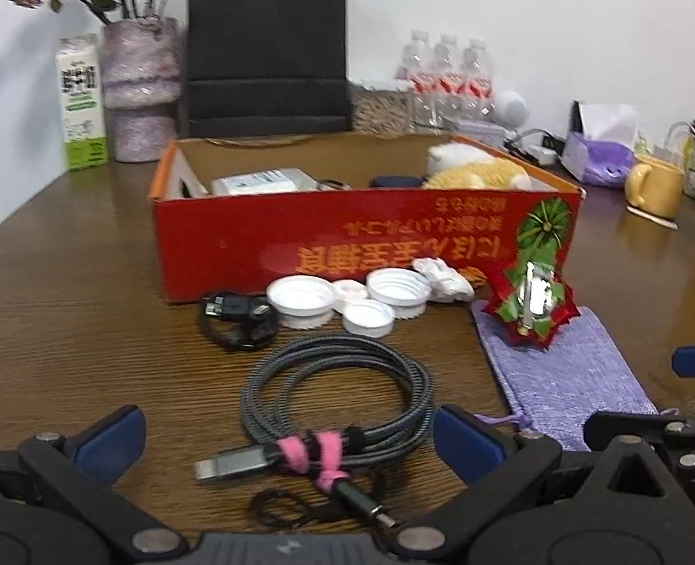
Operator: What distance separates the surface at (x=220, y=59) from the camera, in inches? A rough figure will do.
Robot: 25 in
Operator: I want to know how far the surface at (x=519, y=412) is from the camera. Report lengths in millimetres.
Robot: 206 mm
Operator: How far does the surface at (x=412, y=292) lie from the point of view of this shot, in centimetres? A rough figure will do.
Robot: 28 cm
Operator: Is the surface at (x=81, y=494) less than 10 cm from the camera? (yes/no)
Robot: yes
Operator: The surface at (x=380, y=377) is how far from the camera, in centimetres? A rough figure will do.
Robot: 23 cm
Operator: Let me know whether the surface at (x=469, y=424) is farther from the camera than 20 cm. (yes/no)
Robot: no
